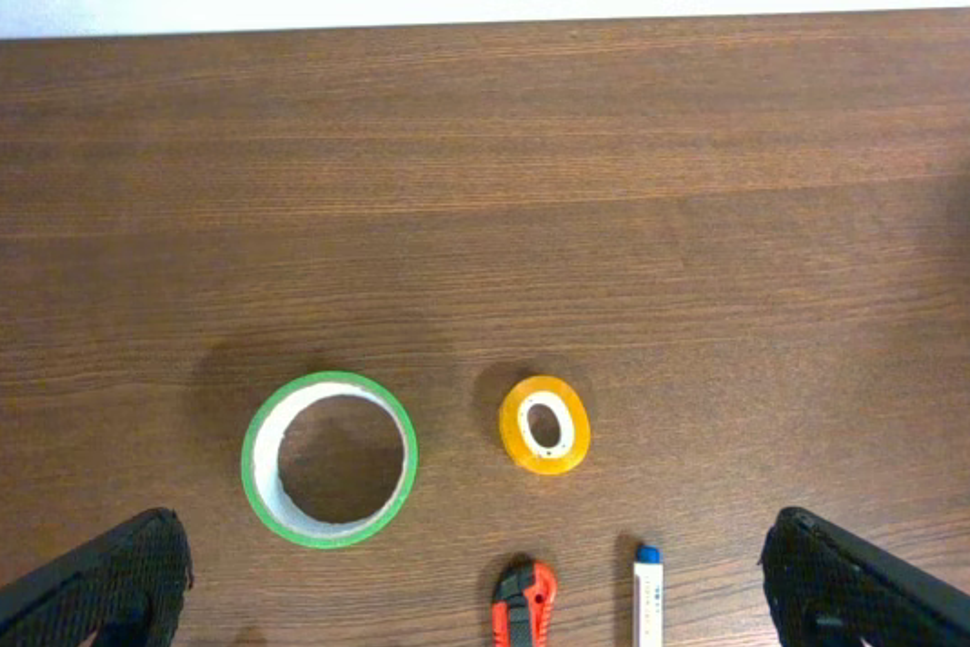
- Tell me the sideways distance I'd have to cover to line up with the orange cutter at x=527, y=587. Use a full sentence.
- The arm's lateral step to align the jaws with the orange cutter at x=527, y=587 is 2.6 cm to the right.
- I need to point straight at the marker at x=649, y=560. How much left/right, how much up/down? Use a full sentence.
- Getting the TCP in line with the marker at x=649, y=560 takes 9.7 cm to the right and 19.8 cm down.
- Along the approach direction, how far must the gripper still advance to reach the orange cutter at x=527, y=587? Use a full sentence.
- Depth-wise, along the approach, the orange cutter at x=527, y=587 lies in front of the fingers by 16.4 cm.
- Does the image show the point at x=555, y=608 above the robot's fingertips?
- No.
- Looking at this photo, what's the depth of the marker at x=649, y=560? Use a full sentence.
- The depth at the marker at x=649, y=560 is 34.0 cm.
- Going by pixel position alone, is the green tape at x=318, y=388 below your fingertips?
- No.
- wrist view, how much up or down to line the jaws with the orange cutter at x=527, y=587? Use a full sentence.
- According to the wrist camera, the orange cutter at x=527, y=587 sits relative to the claw's center line at 20.7 cm down.
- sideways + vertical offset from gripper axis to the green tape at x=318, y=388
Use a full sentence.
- In the end effector's frame, pointing the fingers straight at the green tape at x=318, y=388 calls for a shift of 8.9 cm to the left and 9.8 cm down.
